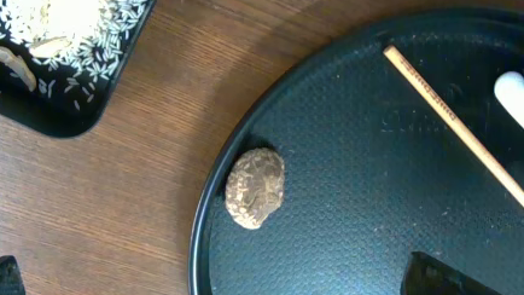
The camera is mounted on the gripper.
* **hand-cam up/down offset from the tool axis to the thin wooden stick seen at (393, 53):** Up: 0.6 cm
* **the thin wooden stick left/right from fingers:** Right: 12.1 cm
* **the thin wooden stick z-depth:** 26.8 cm
